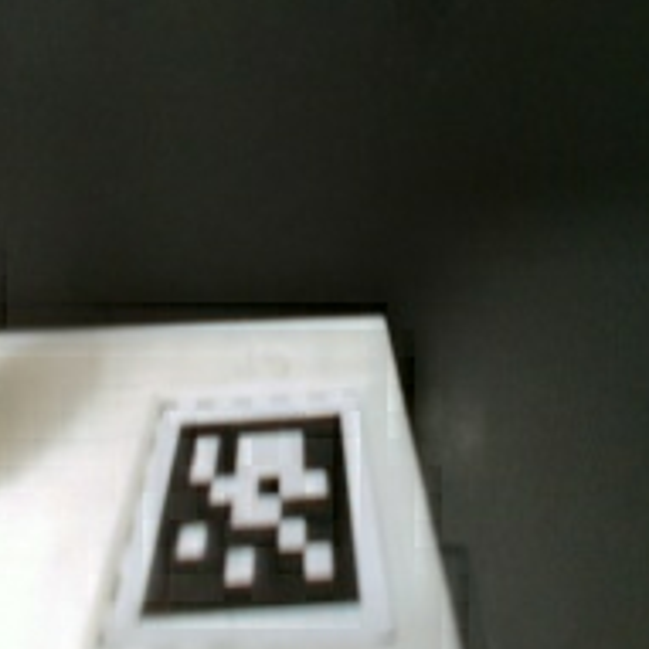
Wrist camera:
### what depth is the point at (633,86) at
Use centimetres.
8 centimetres

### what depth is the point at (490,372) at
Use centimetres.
9 centimetres

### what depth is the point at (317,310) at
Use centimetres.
9 centimetres

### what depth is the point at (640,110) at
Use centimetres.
8 centimetres

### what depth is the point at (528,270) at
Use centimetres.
9 centimetres

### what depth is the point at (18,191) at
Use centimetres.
8 centimetres

